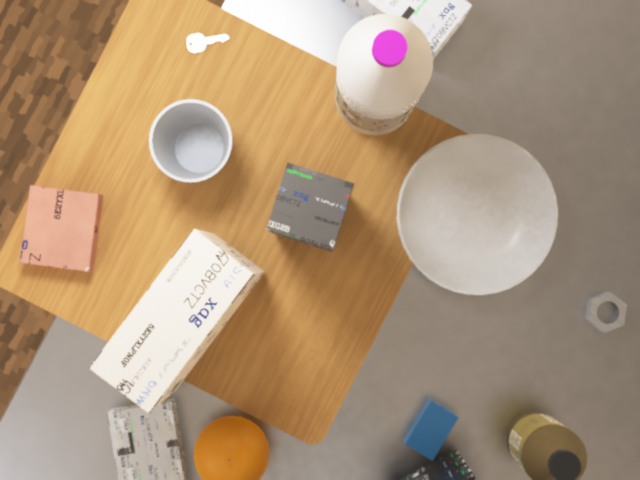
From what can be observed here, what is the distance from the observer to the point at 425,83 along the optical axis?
43.97 inches

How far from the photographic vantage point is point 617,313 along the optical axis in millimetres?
1337

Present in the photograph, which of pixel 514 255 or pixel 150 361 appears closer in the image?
pixel 150 361

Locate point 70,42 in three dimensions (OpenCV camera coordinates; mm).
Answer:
(-424, -336, 2081)

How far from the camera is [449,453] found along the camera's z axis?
52.98 inches

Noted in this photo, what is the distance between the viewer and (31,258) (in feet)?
4.343

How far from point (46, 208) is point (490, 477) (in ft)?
1.861

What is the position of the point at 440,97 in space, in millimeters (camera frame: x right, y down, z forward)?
(133, -158, 1354)

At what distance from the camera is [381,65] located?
105.7 centimetres

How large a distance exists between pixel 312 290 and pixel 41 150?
34.95 inches

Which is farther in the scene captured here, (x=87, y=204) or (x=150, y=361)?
(x=87, y=204)

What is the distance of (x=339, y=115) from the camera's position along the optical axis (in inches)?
53.29

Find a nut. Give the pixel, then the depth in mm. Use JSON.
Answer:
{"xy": [617, 317], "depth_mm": 1332}

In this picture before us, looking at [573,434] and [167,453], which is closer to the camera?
[573,434]

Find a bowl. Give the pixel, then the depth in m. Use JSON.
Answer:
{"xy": [477, 214], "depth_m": 1.347}

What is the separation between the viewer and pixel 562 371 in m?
1.349

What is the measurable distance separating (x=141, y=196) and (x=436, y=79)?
35.1 centimetres

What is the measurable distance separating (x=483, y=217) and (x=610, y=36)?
0.806ft

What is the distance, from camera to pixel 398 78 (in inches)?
42.59
